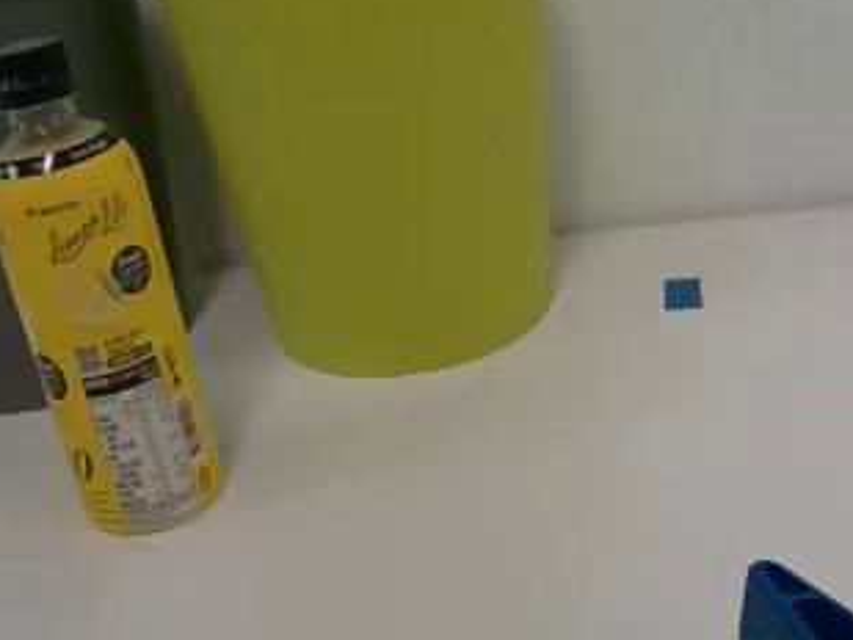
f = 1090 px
Measured side to side, is the yellow bottle larger than 9 cm?
A. Yes
B. No
-> B
The yellow bottle — depth?
A. 41 cm
B. 65 cm
-> A
Please tell me how long the yellow bottle is.
A. 13 cm
B. 53 cm
C. 21 cm
D. 33 cm
-> C
